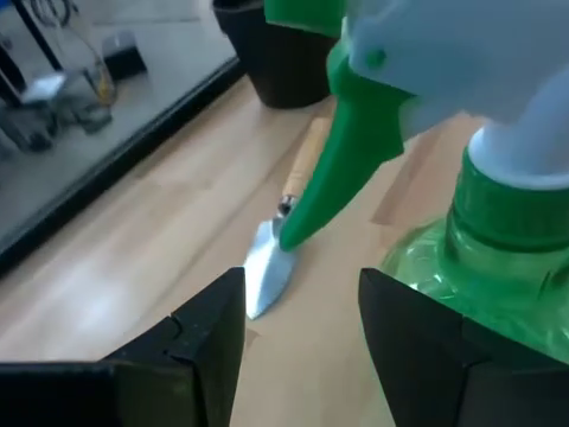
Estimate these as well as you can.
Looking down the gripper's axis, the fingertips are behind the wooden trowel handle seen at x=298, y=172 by 7 inches.
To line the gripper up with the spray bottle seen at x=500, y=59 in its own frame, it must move 2 inches up.
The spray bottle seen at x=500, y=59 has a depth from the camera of 3 inches.
